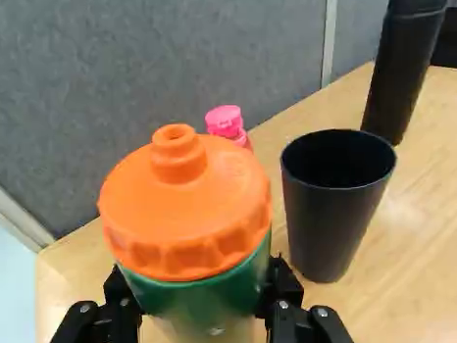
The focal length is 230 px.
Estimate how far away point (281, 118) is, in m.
0.615
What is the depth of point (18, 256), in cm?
158.4
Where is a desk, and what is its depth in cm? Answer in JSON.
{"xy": [449, 215], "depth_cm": 30.9}
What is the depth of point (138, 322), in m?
0.119
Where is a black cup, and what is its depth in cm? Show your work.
Position in the image: (335, 205)
Edge pixels: (282, 180), (370, 219)
Size in the image = √((370 − 282)² + (219 − 180)²) = 96 px
Actual size ≈ 8.4 cm
Depth = focal length × actual size ÷ size in the image = 230 × 8.4 ÷ 96 = 20.1 cm
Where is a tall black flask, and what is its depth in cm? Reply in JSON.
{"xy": [399, 68], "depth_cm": 34.6}
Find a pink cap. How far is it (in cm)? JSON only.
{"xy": [225, 121], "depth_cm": 29.9}
